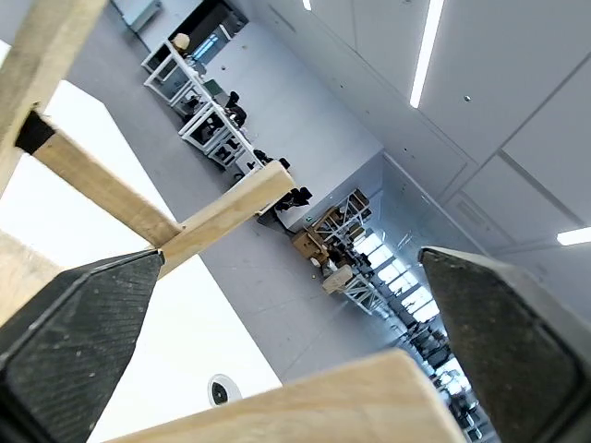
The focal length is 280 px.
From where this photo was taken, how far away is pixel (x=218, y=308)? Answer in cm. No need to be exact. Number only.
47
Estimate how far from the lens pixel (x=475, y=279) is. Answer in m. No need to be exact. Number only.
0.07
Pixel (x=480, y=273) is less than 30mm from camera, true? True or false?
false
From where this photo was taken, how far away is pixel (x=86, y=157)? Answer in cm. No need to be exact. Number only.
16
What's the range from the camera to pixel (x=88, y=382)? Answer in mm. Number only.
63
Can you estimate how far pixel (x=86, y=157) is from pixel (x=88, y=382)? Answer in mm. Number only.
146
